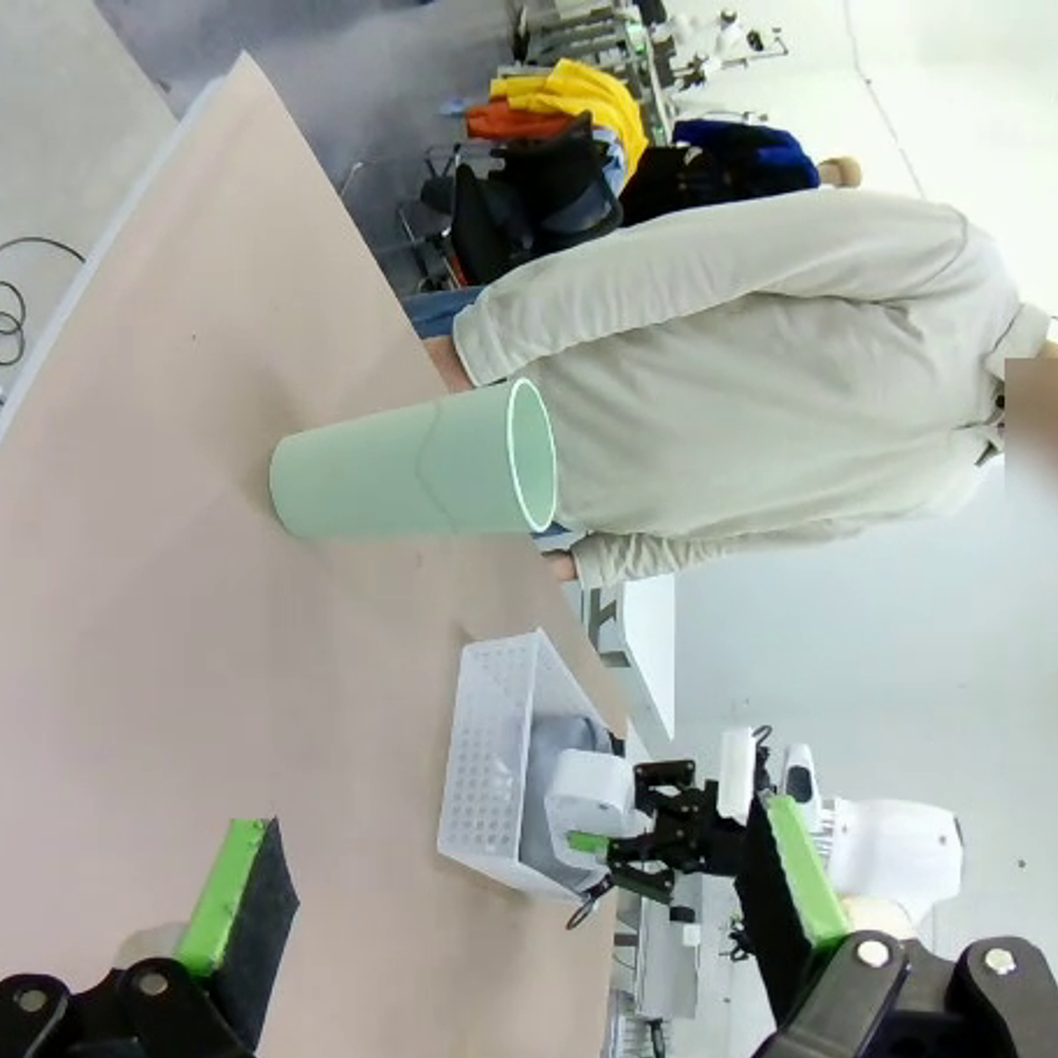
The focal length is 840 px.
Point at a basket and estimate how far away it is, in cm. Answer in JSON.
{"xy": [496, 768], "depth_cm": 69.2}
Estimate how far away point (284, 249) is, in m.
0.52
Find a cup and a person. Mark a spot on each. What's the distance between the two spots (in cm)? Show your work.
Cup: pixel (405, 475), depth ≈ 45.7 cm
Person: pixel (752, 396), depth ≈ 83.6 cm
Difference across the image ≈ 36.6 cm
Depth difference = 83.6 − 45.7 = 37.9 cm
Total distance = √(difference across the image² + depth difference²) = √(36.6² + 37.9²) = 52.7 cm
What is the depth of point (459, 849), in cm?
67.5
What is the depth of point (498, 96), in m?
2.74
